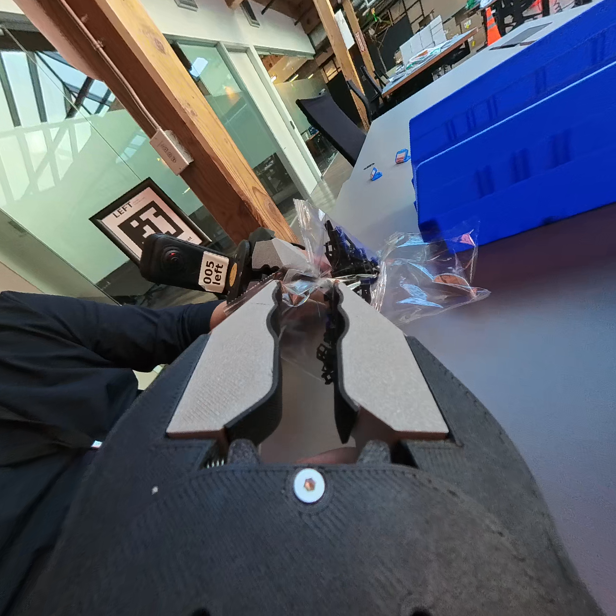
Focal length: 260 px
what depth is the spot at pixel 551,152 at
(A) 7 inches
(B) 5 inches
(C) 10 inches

A

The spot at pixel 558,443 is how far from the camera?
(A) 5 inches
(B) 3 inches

A

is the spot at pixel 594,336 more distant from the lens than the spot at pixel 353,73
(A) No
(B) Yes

A

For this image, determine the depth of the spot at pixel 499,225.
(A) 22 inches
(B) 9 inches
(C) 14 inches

B

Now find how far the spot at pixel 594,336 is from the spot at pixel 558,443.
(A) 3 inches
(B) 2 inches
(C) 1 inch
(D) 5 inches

A

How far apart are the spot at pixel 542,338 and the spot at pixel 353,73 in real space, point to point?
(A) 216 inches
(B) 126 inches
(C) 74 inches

A

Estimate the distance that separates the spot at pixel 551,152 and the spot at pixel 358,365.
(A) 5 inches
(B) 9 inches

B

